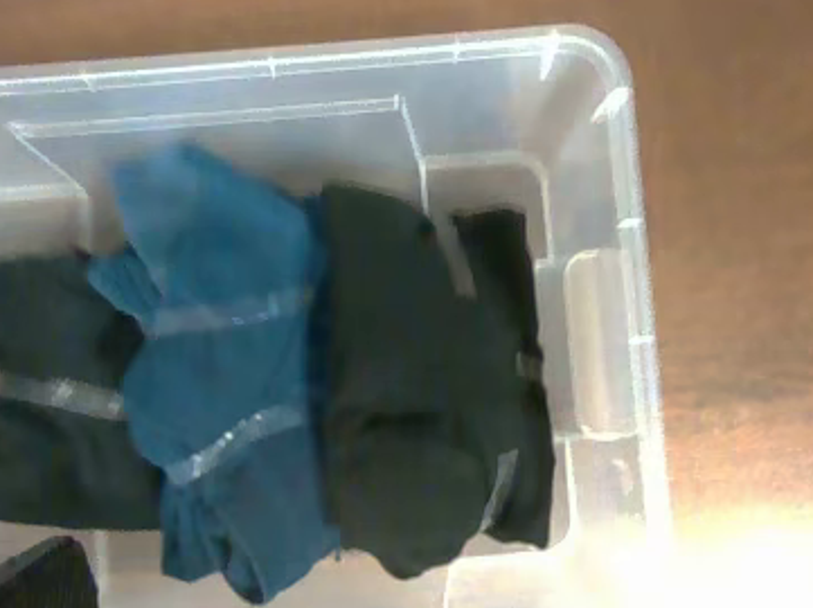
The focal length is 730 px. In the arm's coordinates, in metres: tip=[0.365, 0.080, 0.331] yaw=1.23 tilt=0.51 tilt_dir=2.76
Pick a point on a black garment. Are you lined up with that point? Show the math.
Black garment: at (435, 422)
Spot straight below the gripper: (431, 427)
Error right in the image ≈ 0.002 m
Error up in the image ≈ 0.002 m
Image right, in the arm's axes = (cos(yaw), sin(yaw)) = (cos(1.23), sin(1.23)) = (0.334, 0.942)
Image up, in the arm's axes = (-sin(yaw), cos(yaw)) = (-0.942, 0.334)
Move = error right * image right + error up * image up = 0.002 * (0.334, 0.942) + 0.002 * (-0.942, 0.334) = (-0.001, 0.003) m
Target = tip + move = (0.365, 0.080) + (-0.001, 0.003) = (0.364, 0.083) m
Distance to move = sqrt((-0.001)^2 + 0.003^2) = 0.003 m
Lined up (within 0.02 m)? 0.003 < 0.02, so yes
